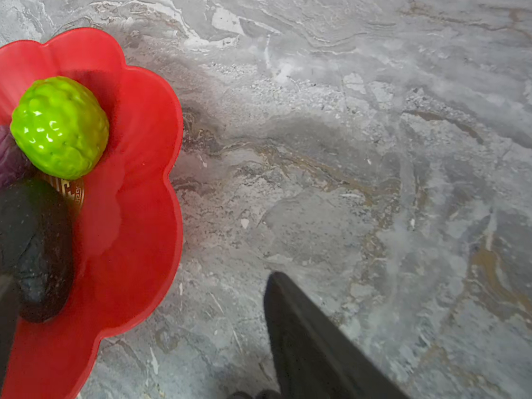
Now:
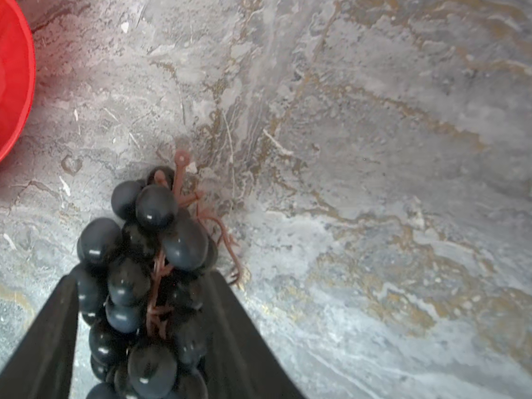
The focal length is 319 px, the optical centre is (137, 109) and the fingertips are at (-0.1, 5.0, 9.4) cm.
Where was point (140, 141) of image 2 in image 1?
[244, 344]
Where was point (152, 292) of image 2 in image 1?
out of view
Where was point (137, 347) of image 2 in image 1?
out of view
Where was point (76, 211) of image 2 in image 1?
[160, 395]
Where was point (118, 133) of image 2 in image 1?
[221, 326]
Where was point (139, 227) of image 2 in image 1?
out of view
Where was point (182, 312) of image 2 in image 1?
out of view
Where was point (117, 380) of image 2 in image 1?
out of view
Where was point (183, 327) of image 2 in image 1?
out of view
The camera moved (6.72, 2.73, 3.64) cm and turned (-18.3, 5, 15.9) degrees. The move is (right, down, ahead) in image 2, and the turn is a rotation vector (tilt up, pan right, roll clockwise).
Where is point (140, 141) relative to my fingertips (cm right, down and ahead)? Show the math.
Match in image 1: (244, 344)
Lens distortion: small
Corrected for the turn = (244, 344) rotated by (18.3, -5, -15.9) degrees = (239, 183)
Parallax in x = 239 - 140 = 99 px
Pixels from centre = 239 - 137 = 102 px
Depth = (focal length * move right - pixels from centre * move ahead) / parallax = (319 * 6.72 - 102 * 3.64) / 99 = (2143.68 - 371.28) / 99 = 1772.4 / 99 = 17.9 cm
Right of the camera = (x - centre x) * depth / focal length = (140 - 137) * 17.9 / 319 = 0.2 cm
Down from the camera = (y - centre y) * depth / focal length = (141 - 109) * 17.9 / 319 = 1.8 cm
From the fingertips = (right, down, depth) - fingertips = (0.2, 1.8, 17.9) - (-0.1, 5.0, 9.4) = (0.3, -3.2, 8.5) cm
Between the fingers? no
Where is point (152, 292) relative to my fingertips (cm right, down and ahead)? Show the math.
Match in image 1: out of view, so can't triangulate
Depth by eye: about 13.2 cm
Right of the camera: about 0.6 cm
Down from the camera: about 7.1 cm
From the fingertips = (right, down, depth) - fingertips = (0.6, 7.1, 13.2) - (-0.1, 5.0, 9.4) = (0.7, 2.1, 3.8) cm
Between the fingers? no
